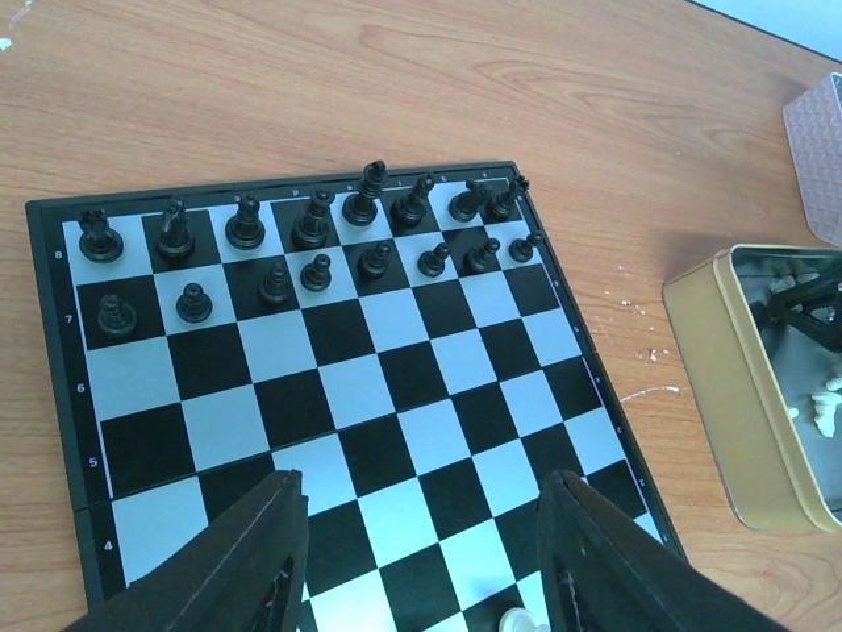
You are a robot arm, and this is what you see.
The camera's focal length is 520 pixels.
the pawn located at <521, 249> lateral side vs the fingertips ... right
forward distance from the jaw tips along the approach axis to the board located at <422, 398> ... 15.2 centimetres
the pawn located at <521, 249> depth along approach from the gripper tips ... 23.5 centimetres
